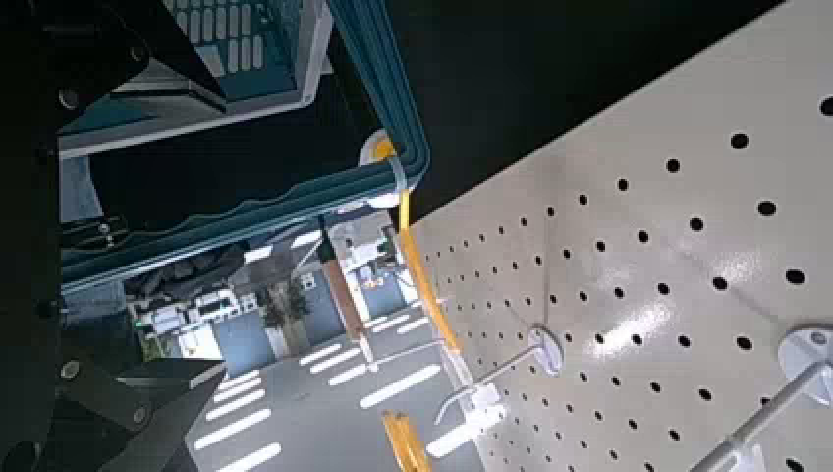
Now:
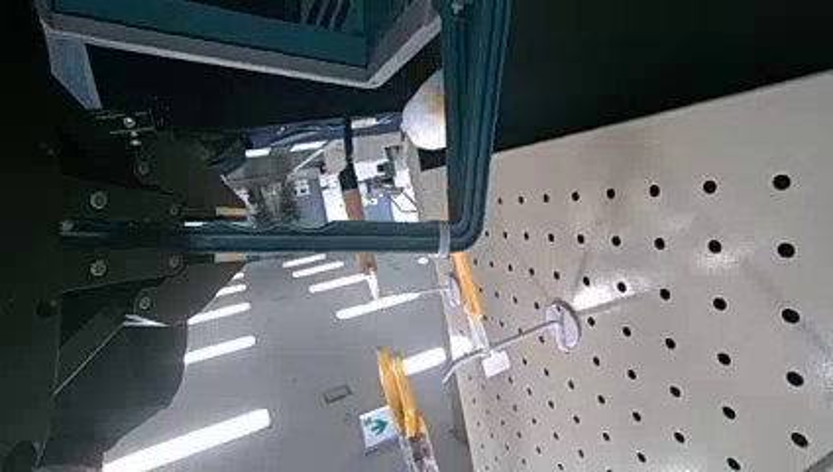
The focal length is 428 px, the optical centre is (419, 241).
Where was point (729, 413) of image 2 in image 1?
[706, 396]
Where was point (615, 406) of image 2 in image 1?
[612, 419]
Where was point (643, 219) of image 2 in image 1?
[582, 227]
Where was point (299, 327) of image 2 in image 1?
[323, 424]
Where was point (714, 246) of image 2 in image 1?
[642, 236]
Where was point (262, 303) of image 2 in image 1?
[283, 407]
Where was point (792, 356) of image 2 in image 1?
[735, 322]
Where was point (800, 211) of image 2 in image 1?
[696, 188]
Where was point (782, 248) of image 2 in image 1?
[693, 224]
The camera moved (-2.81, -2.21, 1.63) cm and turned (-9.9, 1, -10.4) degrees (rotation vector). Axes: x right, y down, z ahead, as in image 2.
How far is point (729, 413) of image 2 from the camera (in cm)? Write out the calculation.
Match in image 1: (706, 396)
Lens distortion: small
Without the rotation = (706, 396) rotated by (9.9, -1, 10.4) degrees = (656, 360)
Shift in x = 656 - 729 = -73 px
Pixels from centre = 656 - 419 = 237 px
Depth = (focal length × move right - pixels from centre × move ahead) / shift = (428 × (-2.81) - 237 × 1.63) / (-73) = (-1202.68 - 386.31) / (-73) = -1588.99 / (-73) = 21.8 cm
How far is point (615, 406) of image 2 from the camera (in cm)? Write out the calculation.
Match in image 1: (612, 419)
Lens distortion: small
Without the rotation = (612, 419) rotated by (9.9, -1, 10.4) degrees = (566, 365)
Shift in x = 566 - 615 = -49 px
Pixels from centre = 566 - 419 = 147 px
Depth = (focal length × move right - pixels from centre × move ahead) / shift = (428 × (-2.81) - 147 × 1.63) / (-49) = (-1202.68 - 239.61) / (-49) = -1442.29 / (-49) = 29.4 cm
